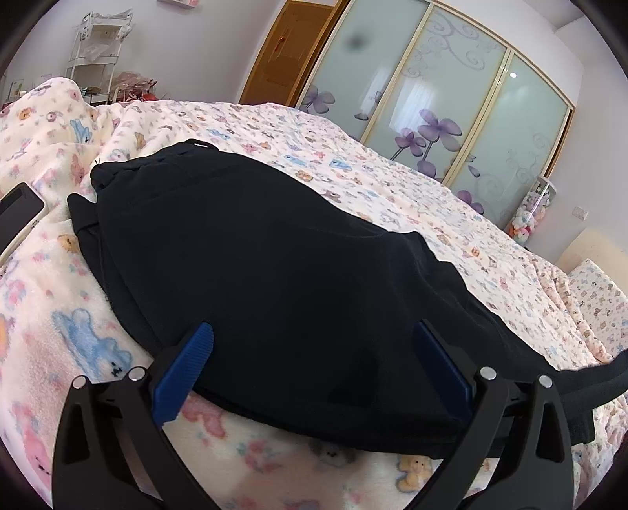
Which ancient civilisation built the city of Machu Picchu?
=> The Inca
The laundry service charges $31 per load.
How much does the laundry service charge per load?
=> It charges $31 per load.
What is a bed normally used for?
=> A bed is normally used for sleeping or resting.
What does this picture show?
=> A black garment lies on a bed with a patterned cover in a bedroom, with two gripper fingers reaching in from the bottom of the view.
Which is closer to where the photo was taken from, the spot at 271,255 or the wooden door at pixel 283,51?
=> The spot at 271,255.
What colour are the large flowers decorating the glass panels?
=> The large flowers are purple.
